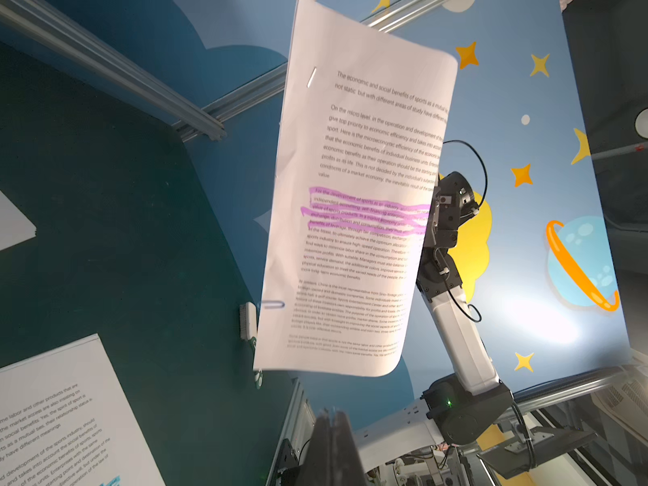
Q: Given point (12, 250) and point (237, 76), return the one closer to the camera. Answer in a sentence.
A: It looks like point (12, 250) is nearer.
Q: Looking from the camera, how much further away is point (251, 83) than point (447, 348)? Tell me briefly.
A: Roughly 24.9 cm farther from the camera.
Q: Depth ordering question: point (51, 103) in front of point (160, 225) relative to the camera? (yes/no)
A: yes
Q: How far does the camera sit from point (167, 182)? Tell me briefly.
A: Around 56.4 cm.
